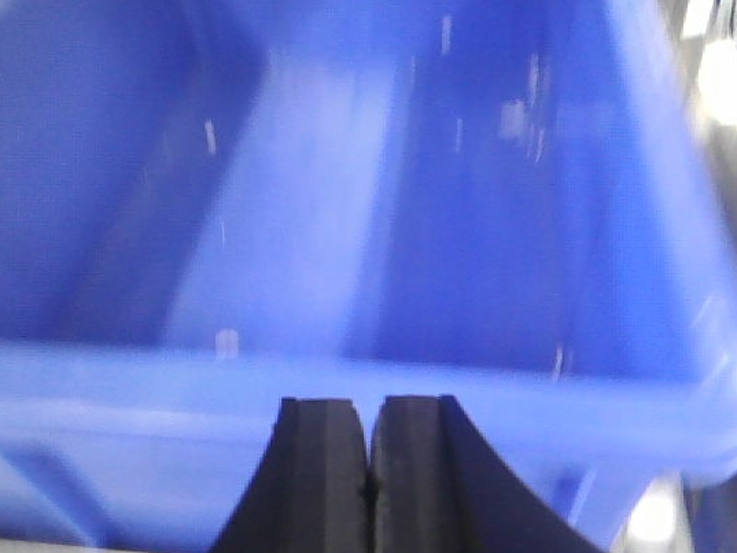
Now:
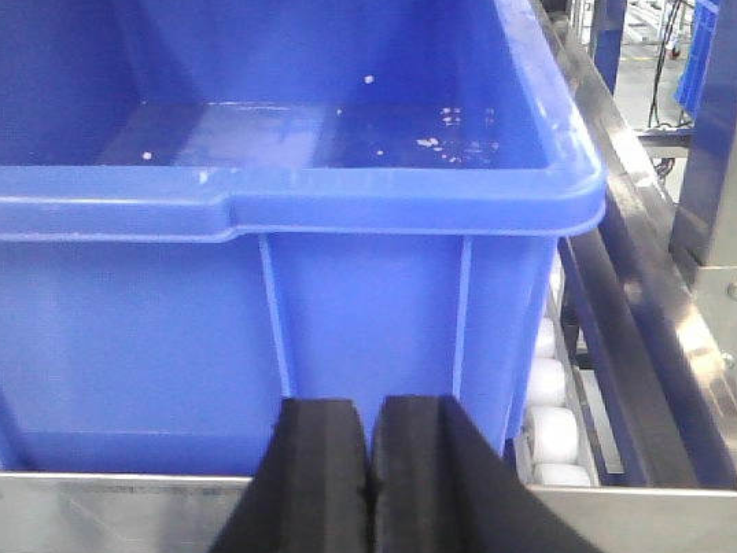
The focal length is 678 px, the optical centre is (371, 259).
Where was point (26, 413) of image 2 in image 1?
[106, 509]
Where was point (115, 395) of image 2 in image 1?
[193, 506]
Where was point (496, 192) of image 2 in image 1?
[629, 426]
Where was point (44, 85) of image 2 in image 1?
[98, 77]
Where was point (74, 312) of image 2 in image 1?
[148, 455]
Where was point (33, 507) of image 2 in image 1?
out of view
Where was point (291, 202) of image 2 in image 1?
hidden
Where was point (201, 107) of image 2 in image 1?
[261, 65]
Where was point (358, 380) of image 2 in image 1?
hidden
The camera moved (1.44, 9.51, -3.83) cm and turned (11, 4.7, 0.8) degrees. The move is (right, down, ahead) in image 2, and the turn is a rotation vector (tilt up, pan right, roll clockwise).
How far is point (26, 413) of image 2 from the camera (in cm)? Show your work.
Match in image 1: (106, 509)
Lens distortion: small
Corrected for the turn = (106, 509) rotated by (-11, -4.7, -0.8) degrees = (14, 689)
Shift in y = 689 − 413 = 276 px
Pixels from centre = 689 − 259 = 430 px
Depth = (focal length × move down − pixels from centre × move ahead) / shift = (678 × 9.51 − 430 × (-3.83)) / 276 = (6447.78 − (-1646.9)) / 276 = 8094.68 / 276 = 29.3 cm
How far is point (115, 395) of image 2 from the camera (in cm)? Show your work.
Match in image 1: (193, 506)
Lens distortion: small
Corrected for the turn = (193, 506) rotated by (-11, -4.7, -0.8) degrees = (116, 679)
Shift in y = 679 − 395 = 284 px
Pixels from centre = 679 − 259 = 420 px
Depth = (focal length × move down − pixels from centre × move ahead) / shift = (678 × 9.51 − 420 × (-3.83)) / 284 = (6447.78 − (-1608.6)) / 284 = 8056.38 / 284 = 28.4 cm
